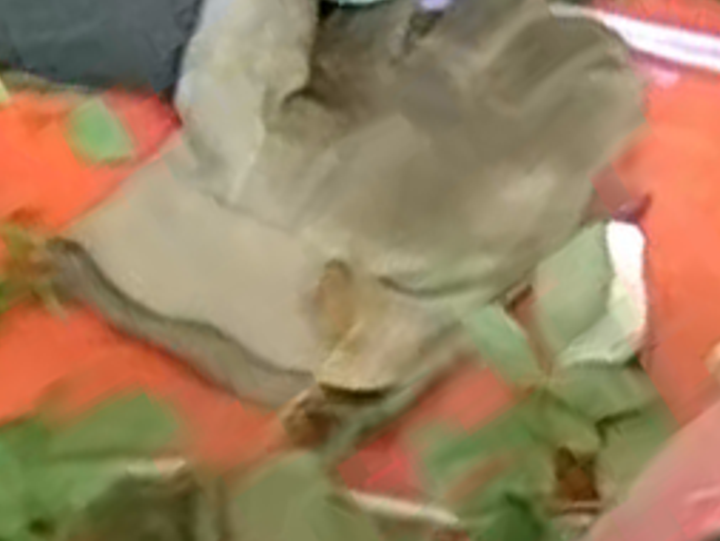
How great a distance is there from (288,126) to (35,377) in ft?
0.414

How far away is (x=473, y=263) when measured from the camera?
28.35 inches

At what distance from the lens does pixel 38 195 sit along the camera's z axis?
76.9 cm

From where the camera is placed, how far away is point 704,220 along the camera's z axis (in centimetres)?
76.6

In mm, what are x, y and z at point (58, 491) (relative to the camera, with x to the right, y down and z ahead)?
(-94, 68, 640)

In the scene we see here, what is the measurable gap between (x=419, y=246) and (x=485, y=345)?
0.262 ft

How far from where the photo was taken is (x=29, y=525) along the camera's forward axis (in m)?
0.624

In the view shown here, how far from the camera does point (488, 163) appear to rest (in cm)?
76.0

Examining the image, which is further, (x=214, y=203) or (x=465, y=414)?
(x=214, y=203)

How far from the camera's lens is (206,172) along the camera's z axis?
73.7 centimetres

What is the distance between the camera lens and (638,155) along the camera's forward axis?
2.565 ft

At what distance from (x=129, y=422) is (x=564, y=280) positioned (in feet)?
0.486

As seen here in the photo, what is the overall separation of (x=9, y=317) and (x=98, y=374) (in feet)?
0.126

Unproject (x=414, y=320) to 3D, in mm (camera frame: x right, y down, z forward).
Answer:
(18, 17, 689)

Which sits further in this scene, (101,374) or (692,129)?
(692,129)

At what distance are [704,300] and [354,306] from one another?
0.441ft

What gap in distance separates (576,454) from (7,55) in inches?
12.17

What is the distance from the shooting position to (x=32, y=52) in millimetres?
815

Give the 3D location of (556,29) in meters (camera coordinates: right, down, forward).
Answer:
(0.077, -0.094, 0.811)

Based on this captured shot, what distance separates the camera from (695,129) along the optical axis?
0.798 meters
